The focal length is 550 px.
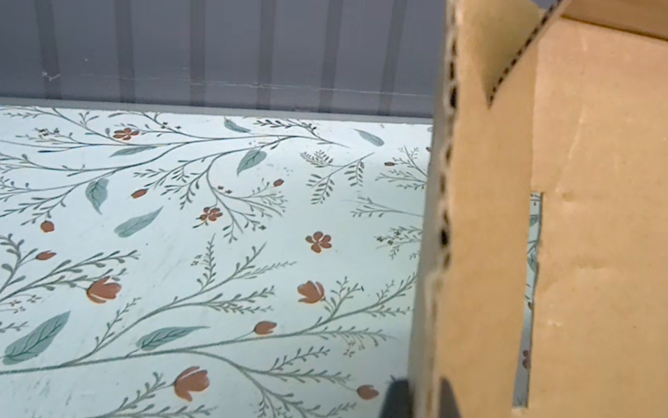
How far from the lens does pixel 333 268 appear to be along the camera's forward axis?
13.54 inches

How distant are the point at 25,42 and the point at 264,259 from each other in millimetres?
286

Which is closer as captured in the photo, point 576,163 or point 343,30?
point 576,163

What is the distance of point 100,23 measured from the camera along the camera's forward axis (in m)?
0.47

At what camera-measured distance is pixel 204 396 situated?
10.99 inches

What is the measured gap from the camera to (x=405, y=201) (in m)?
0.40

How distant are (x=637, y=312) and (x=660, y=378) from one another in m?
0.02

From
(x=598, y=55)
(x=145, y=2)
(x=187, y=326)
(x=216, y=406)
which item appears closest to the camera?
(x=598, y=55)

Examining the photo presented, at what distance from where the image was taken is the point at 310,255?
1.150 feet

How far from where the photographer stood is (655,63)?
0.529ft

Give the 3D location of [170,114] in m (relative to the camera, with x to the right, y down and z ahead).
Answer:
(-0.126, -0.073, 0.458)

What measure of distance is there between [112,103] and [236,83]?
0.10 m

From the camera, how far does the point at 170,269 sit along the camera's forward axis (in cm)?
33.6

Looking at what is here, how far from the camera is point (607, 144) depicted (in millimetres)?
160

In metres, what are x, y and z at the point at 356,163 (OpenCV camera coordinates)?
(0.019, -0.034, 0.430)

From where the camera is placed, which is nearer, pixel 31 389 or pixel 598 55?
pixel 598 55

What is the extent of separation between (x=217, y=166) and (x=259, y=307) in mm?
129

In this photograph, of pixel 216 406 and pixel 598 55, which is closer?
pixel 598 55

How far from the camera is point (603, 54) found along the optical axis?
0.517 feet

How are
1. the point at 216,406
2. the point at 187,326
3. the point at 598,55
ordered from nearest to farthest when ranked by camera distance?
the point at 598,55 < the point at 216,406 < the point at 187,326

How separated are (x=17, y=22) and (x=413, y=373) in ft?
1.57

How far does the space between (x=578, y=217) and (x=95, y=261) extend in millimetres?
267

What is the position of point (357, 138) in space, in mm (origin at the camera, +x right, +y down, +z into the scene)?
(21, -56, 458)
